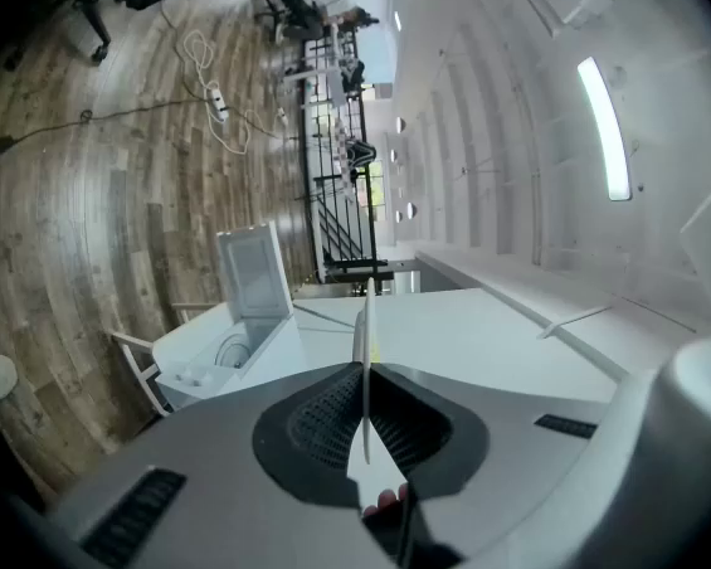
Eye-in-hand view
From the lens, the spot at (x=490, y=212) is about 3.1 m away.
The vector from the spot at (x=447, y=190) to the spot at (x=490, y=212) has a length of 1.3 m.
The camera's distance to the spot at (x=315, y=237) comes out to 2.9 m.
